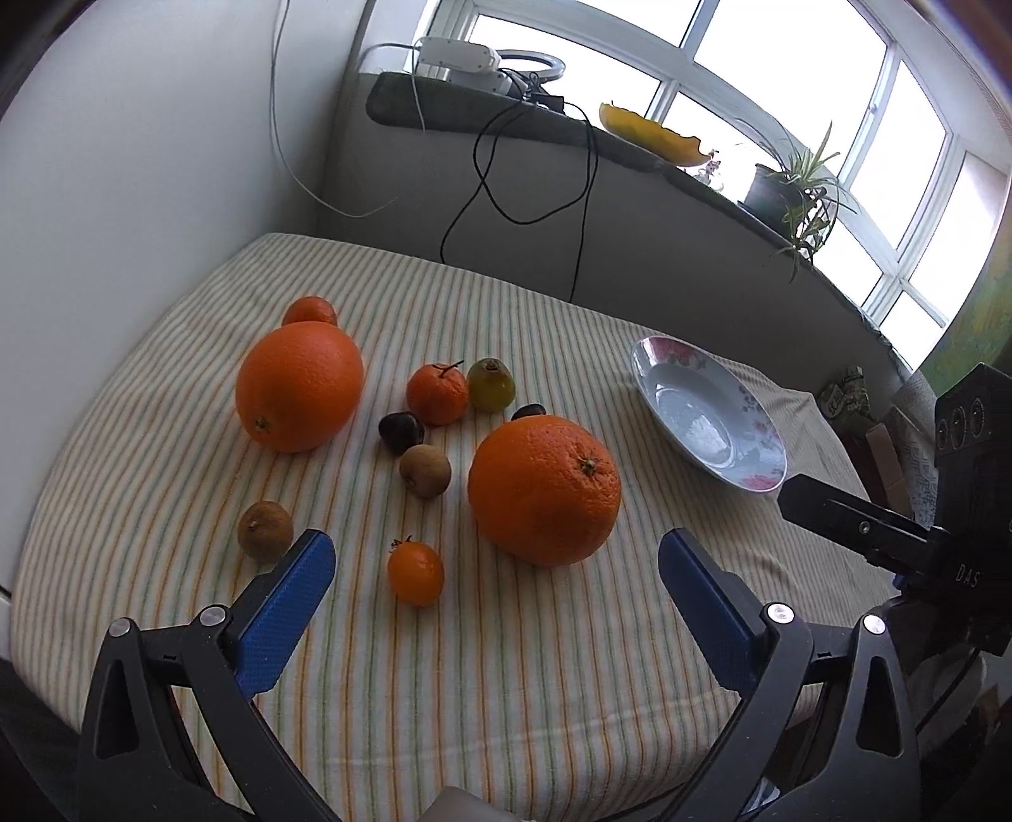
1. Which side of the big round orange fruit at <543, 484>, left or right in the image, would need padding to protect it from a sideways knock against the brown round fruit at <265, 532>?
Left.
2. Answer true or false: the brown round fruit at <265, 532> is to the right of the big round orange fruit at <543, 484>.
False.
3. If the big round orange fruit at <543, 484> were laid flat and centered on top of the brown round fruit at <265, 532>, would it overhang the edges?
Yes.
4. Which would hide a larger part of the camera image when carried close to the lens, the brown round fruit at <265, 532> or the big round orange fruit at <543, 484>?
The big round orange fruit.
